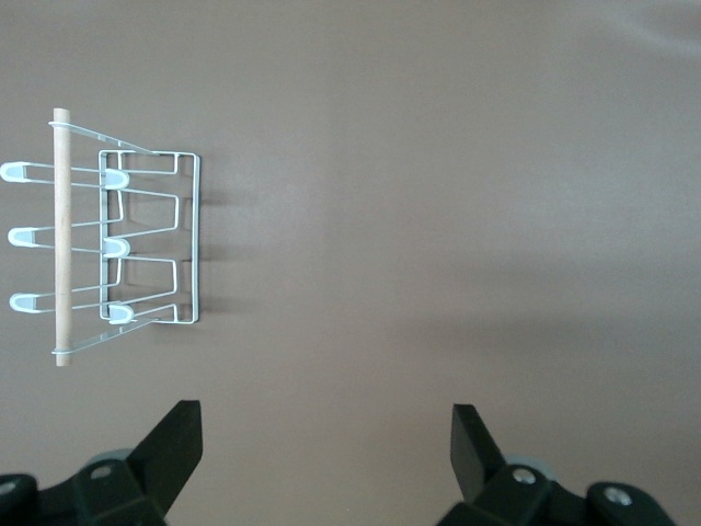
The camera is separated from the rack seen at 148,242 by 57.8 centimetres.
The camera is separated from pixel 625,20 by 53.2 centimetres.
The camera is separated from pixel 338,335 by 57.7 centimetres.
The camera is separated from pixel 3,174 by 42.4 centimetres.
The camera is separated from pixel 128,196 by 57.4 centimetres.
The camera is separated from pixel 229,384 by 58.9 centimetres.
